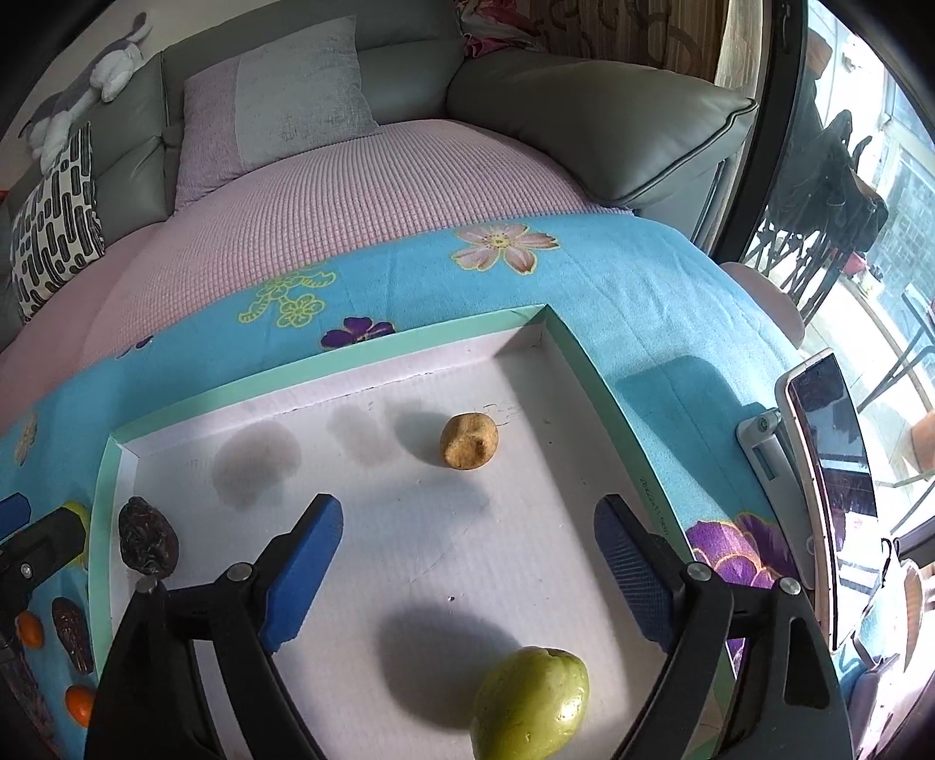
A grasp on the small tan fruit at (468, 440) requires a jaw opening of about 2.6 cm.
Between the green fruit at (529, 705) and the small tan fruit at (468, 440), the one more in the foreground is the green fruit.
